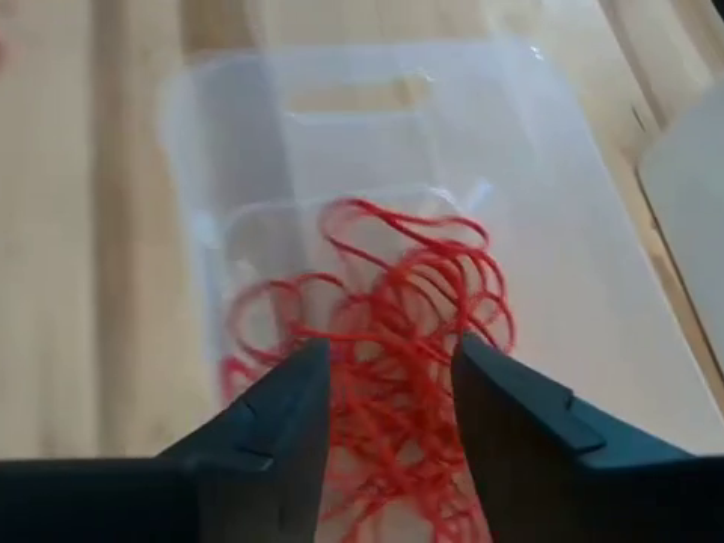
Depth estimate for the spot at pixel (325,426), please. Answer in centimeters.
about 9.1 cm
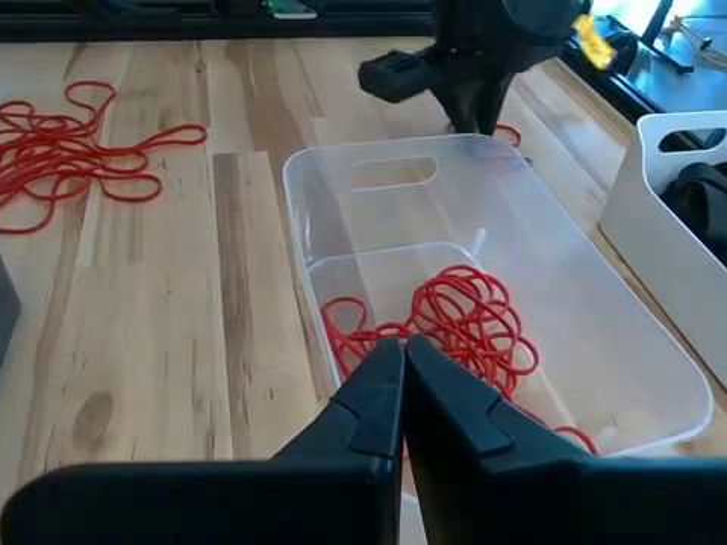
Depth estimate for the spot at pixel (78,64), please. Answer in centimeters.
about 47.6 cm
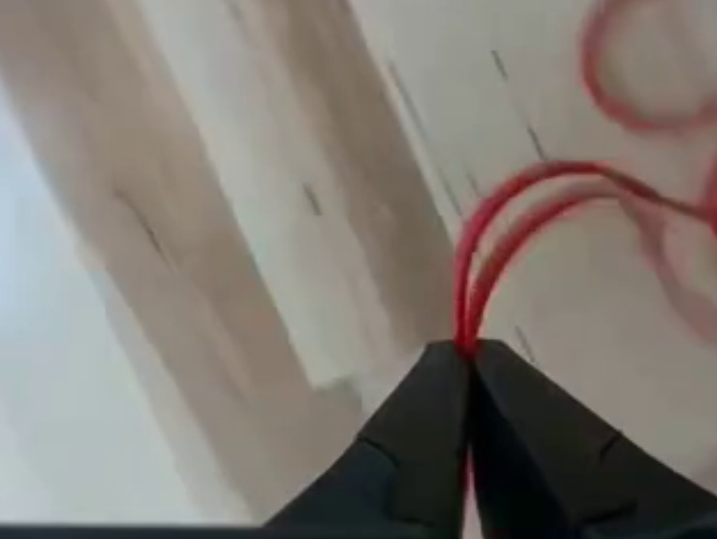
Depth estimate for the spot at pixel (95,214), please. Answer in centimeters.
about 18.2 cm
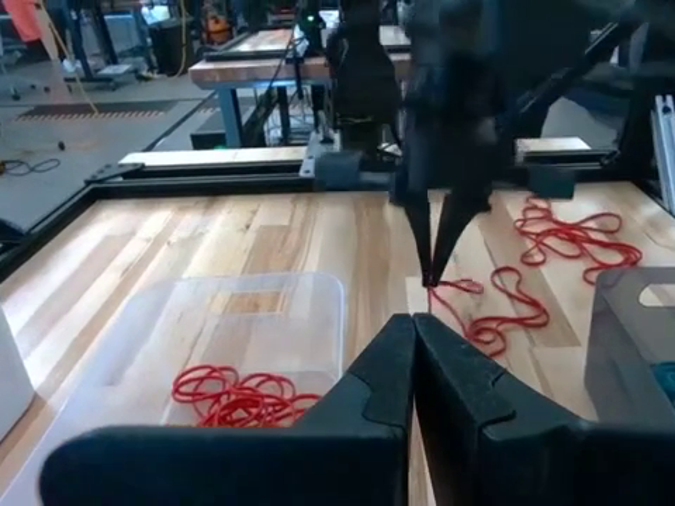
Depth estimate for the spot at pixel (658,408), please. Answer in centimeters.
about 20.1 cm
